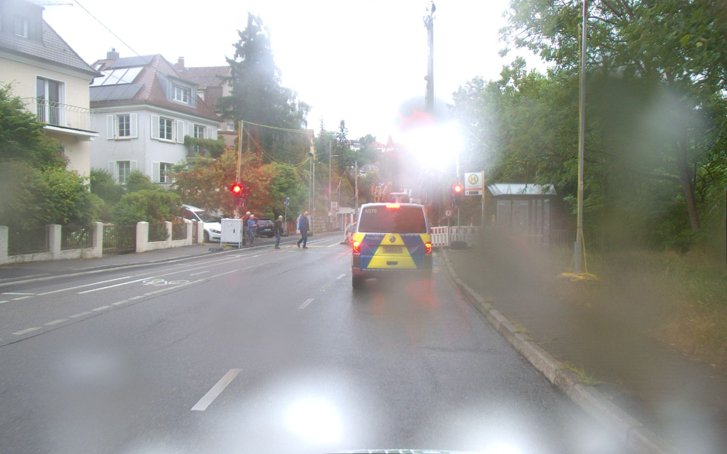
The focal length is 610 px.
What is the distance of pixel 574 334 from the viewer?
7.45m

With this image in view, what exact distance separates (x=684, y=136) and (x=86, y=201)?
1915 centimetres

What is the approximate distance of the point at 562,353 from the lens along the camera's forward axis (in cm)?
650

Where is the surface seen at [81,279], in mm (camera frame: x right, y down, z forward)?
(-6756, 1245, 14326)

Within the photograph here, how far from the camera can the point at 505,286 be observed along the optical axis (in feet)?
43.6

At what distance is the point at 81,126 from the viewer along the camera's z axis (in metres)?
30.7

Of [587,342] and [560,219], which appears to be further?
[560,219]

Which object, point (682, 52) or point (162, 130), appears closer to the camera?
point (682, 52)

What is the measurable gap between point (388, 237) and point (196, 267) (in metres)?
6.83

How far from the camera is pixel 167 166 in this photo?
1709 inches

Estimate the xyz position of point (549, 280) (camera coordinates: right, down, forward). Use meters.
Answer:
(3.60, 1.08, 12.19)

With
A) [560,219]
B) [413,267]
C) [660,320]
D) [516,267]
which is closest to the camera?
[660,320]

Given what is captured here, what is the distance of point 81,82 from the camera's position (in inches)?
1206

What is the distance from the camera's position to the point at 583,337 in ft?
24.3

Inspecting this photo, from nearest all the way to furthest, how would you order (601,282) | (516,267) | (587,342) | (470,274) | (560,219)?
(587,342), (601,282), (470,274), (516,267), (560,219)

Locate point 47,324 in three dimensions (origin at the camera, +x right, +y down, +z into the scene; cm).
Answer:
(-435, 131, 826)

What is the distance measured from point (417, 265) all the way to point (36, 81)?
23117mm

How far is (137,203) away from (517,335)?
20386mm

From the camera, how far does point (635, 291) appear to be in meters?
8.91

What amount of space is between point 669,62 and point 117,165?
40.6 m

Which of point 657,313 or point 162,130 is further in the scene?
point 162,130

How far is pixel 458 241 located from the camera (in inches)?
1139

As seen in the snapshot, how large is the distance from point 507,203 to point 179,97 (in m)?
31.5
